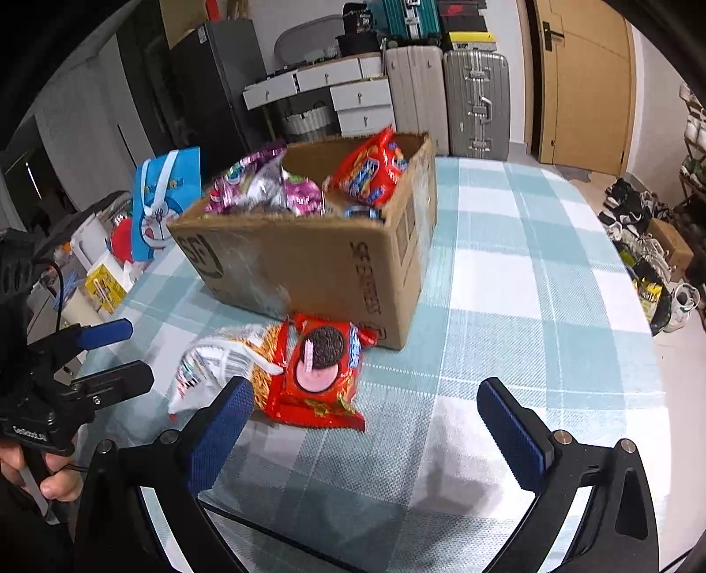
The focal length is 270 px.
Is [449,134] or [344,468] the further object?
[449,134]

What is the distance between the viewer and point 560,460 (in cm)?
5.1

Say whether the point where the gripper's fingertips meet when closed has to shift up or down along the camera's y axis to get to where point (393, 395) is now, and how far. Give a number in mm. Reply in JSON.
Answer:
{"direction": "down", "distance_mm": 23}

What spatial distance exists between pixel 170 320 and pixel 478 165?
51.5 cm

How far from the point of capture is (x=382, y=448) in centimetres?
14.7

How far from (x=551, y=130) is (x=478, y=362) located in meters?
2.012

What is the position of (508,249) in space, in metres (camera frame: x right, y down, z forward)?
(0.145, -0.055, 0.243)

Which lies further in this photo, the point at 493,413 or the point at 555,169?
the point at 555,169

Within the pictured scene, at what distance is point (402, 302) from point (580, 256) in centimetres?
22.7

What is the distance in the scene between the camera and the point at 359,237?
0.396 feet

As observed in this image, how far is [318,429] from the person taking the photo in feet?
0.530

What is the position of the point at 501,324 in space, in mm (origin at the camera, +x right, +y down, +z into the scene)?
(104, 16, 190)

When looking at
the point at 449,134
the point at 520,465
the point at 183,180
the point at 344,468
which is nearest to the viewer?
the point at 520,465

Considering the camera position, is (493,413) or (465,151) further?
(465,151)

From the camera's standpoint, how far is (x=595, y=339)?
161 mm

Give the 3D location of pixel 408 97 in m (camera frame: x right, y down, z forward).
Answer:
(0.256, -1.220, 1.243)

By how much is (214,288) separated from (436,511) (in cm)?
26.1

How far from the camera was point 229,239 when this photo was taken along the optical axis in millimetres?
160

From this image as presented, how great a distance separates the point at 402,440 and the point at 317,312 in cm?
10.3

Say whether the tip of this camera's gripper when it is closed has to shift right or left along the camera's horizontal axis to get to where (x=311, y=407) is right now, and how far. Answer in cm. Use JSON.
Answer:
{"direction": "left", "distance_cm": 3.4}

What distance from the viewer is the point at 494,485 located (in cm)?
11.8

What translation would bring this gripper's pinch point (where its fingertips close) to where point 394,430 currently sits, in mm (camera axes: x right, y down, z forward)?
(17, 42, 25)

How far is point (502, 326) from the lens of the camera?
0.188m

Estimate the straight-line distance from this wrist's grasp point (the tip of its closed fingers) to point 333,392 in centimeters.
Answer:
3.2

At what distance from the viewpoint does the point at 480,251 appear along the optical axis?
246 millimetres

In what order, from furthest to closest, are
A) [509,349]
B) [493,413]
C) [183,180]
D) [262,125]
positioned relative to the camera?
[262,125]
[183,180]
[509,349]
[493,413]

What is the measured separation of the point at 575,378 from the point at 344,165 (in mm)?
270
